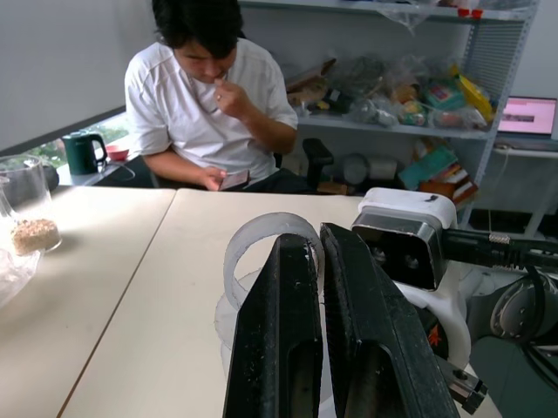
Which object lies further away from the lens, the surface at column 176, row 136 or the surface at column 461, row 194? Tell me briefly.
the surface at column 461, row 194

Which object lies further away from the lens, the surface at column 261, row 275 or the surface at column 156, row 260? Tell me briefly.
the surface at column 156, row 260

Which object lies further away from the lens, the surface at column 61, row 247 or the surface at column 162, row 136? Tell me briefly.
the surface at column 162, row 136

The surface at column 162, row 136 and the surface at column 61, row 247: distance? Tell me briefly.
Straight line: 55.9 centimetres.

